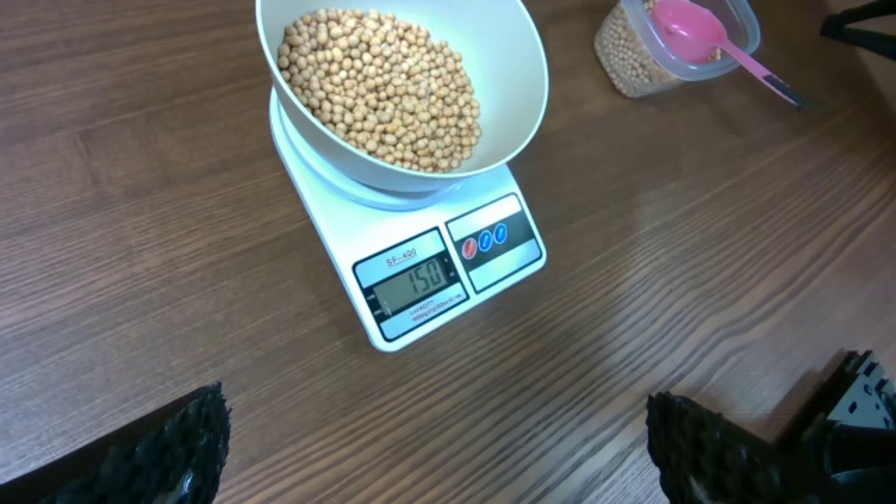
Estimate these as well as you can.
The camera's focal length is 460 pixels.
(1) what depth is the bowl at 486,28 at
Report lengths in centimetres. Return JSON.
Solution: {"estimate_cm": 30.3}
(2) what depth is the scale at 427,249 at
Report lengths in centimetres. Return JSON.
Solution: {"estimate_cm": 30.7}
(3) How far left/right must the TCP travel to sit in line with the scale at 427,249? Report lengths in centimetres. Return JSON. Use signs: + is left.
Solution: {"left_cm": 1.4}
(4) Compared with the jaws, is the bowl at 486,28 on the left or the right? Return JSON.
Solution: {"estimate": "right"}
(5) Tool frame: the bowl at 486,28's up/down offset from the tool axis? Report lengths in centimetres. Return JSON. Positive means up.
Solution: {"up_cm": 7.4}
